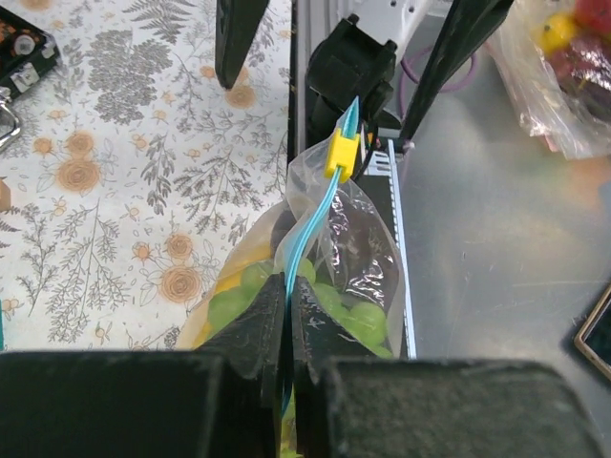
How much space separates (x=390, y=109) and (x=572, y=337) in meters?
0.364

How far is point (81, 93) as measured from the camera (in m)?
0.491

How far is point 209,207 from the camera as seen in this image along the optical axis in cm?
46.4

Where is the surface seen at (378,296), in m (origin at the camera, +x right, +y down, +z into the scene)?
(0.032, 0.030, 0.181)

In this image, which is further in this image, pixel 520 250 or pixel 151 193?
pixel 520 250

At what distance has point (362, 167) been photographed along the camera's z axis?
18.75 inches

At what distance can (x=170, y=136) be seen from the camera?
0.490 m

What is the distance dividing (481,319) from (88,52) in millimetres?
585

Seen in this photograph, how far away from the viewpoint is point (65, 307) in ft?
1.281

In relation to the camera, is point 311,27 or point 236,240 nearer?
point 236,240

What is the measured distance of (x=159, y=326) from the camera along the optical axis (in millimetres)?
402

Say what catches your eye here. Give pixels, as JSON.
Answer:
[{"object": "yellow slider", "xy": [343, 154]}]

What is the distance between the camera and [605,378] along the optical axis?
1.554 feet

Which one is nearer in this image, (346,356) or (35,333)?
(346,356)

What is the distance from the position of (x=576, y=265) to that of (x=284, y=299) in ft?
1.781

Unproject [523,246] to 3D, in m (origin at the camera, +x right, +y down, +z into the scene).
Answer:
(0.276, 0.023, 0.525)

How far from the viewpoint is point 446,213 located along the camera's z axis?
52.2 centimetres

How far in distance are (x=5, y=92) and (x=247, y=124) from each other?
0.880ft
